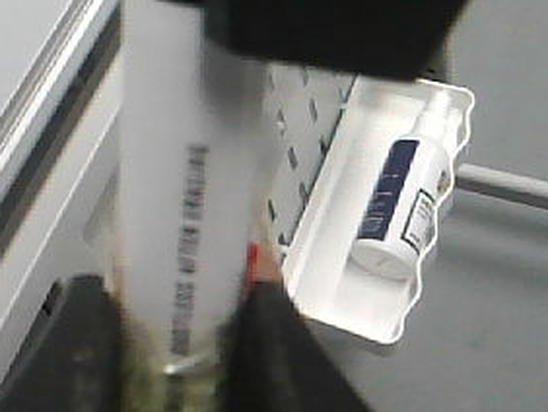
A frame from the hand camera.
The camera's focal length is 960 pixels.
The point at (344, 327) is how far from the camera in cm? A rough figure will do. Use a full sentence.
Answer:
The range from the camera to the point at (344, 327) is 63 cm.
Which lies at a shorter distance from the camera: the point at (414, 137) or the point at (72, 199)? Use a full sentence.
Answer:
Depth-wise, of the point at (414, 137) and the point at (72, 199), the nearer is the point at (72, 199).
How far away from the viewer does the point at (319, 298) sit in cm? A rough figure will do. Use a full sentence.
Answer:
The distance from the camera to the point at (319, 298) is 64 cm.
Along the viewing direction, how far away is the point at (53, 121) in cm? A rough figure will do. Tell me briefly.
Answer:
The point at (53, 121) is at a depth of 33 cm.
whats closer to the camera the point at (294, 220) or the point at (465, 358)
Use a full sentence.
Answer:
In this photo, of the point at (294, 220) and the point at (465, 358), the one closer to the camera is the point at (294, 220).
